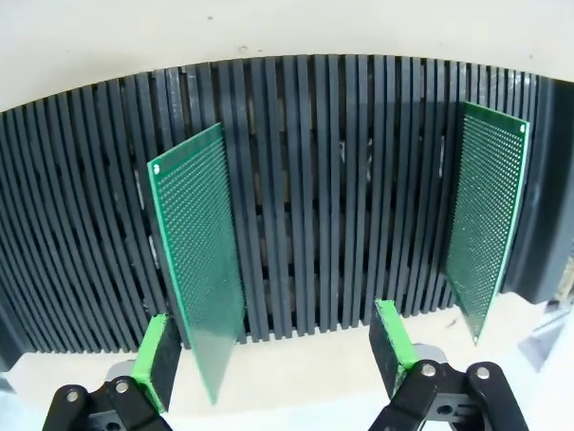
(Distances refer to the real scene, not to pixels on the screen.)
straight-line distance the spot at (560, 254) to the spot at (153, 133) ... 292 mm
the spot at (133, 192) camera depth ... 172 mm
d(the spot at (291, 134), the spot at (171, 214)) ... 83 mm
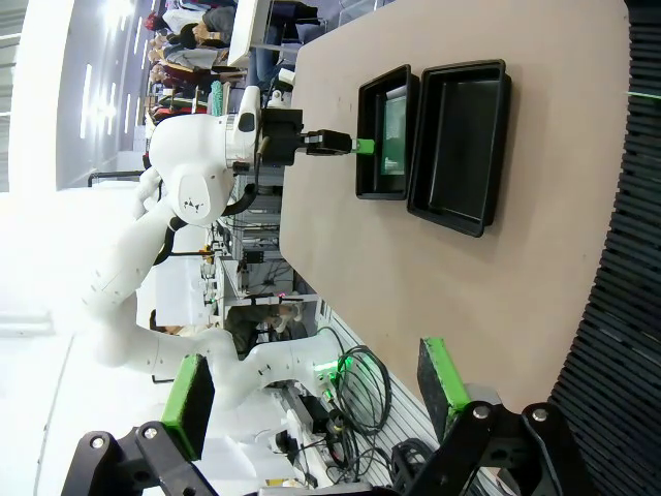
straight-line distance the spot at (113, 30) to the spot at (295, 405) ... 5581 mm
the spot at (106, 98) camera depth ... 4542 mm
d(the spot at (541, 87), the spot at (546, 67)) ... 22 mm
